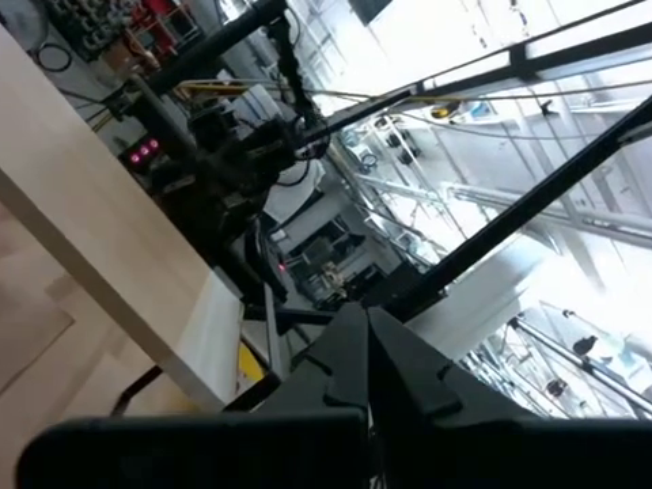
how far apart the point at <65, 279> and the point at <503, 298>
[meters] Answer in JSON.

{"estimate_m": 3.63}

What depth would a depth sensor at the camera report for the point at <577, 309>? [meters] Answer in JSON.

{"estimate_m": 3.87}

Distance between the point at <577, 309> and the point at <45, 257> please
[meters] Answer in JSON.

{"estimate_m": 4.27}

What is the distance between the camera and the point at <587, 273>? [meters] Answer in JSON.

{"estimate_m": 3.66}

